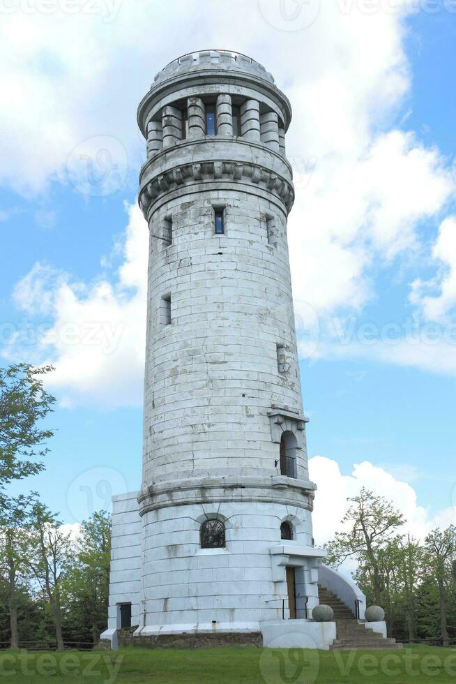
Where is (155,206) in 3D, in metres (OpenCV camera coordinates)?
(-3.74, -6.92, 36.62)

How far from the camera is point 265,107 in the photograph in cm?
3769

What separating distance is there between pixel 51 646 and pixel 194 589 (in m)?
35.8

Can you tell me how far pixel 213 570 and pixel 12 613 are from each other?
3480cm

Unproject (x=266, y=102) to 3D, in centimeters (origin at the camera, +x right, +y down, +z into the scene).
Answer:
(202, -1249, 3738)

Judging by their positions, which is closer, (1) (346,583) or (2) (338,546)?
(1) (346,583)

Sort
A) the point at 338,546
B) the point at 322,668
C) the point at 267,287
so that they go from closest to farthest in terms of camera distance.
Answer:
the point at 322,668, the point at 267,287, the point at 338,546

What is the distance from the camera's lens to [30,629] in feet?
206

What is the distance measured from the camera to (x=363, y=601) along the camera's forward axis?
3228 centimetres

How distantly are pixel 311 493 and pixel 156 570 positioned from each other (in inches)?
300

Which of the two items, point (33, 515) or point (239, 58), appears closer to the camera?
point (33, 515)

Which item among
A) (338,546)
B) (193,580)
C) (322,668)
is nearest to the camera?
(322,668)

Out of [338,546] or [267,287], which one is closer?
[267,287]

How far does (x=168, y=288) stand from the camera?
34.0 m

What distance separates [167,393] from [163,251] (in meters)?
7.30

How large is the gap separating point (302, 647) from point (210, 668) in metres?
6.82

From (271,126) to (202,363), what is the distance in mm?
14135

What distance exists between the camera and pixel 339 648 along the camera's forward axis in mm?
26344

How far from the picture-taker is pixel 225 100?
36000 mm

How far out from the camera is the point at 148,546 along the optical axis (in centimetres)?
3108

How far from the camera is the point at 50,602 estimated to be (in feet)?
194

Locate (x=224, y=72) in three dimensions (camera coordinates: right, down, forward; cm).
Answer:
(-16, -1350, 3588)

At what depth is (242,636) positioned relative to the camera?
89.9ft
